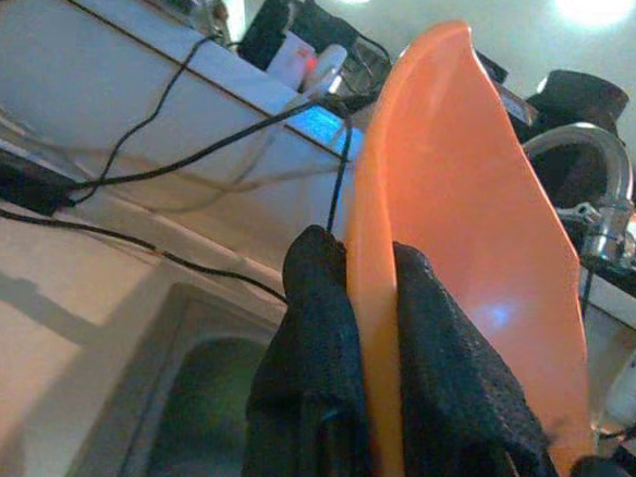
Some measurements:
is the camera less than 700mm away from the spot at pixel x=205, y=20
yes
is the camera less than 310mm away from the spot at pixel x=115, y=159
no
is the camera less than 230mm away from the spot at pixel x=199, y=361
no
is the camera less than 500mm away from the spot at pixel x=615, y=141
yes
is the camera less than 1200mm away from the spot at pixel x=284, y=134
yes
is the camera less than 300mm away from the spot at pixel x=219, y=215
no
